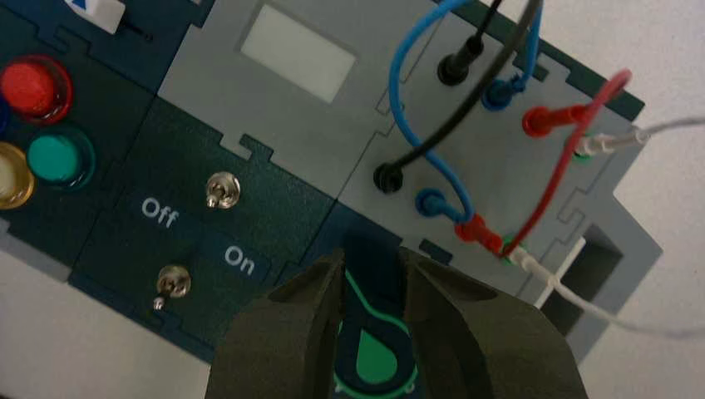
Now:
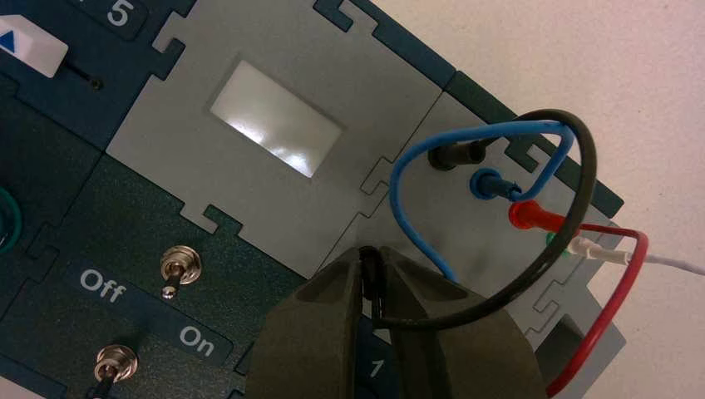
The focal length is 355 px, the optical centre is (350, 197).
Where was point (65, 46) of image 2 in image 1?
[123, 6]
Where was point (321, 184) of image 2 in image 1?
[340, 108]
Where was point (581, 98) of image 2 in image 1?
[604, 31]
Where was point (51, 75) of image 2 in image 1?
[113, 31]
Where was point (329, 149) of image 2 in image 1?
[345, 75]
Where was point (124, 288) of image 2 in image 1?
[177, 214]
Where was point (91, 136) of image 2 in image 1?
[146, 82]
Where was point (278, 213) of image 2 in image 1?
[303, 137]
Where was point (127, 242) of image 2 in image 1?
[178, 172]
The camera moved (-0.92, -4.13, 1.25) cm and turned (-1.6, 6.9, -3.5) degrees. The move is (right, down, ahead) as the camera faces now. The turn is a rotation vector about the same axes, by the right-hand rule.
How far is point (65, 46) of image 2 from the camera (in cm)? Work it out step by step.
Same point in image 1: (123, 6)
Lens distortion: small
Corrected for the turn = (123, 6) rotated by (1.6, -6.9, 3.5) degrees = (67, -42)
Shift in y = -42 − 46 = -88 px
Pixels from centre = -42 − 197 = -239 px
Depth = (focal length × move down − pixels from centre × move ahead) / shift = (355 × (-4.13) − (-239) × 1.25) / (-88) = (-1466.15 − (-298.75)) / (-88) = -1167.4 / (-88) = 13.3 cm
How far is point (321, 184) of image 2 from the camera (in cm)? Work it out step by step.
Same point in image 1: (340, 108)
Lens distortion: small
Corrected for the turn = (340, 108) rotated by (1.6, -6.9, 3.5) degrees = (303, 95)
Shift in y = 95 − 184 = -89 px
Pixels from centre = 95 − 197 = -102 px
Depth = (focal length × move down − pixels from centre × move ahead) / shift = (355 × (-4.13) − (-102) × 1.25) / (-89) = (-1466.15 − (-127.5)) / (-89) = -1338.65 / (-89) = 15.0 cm
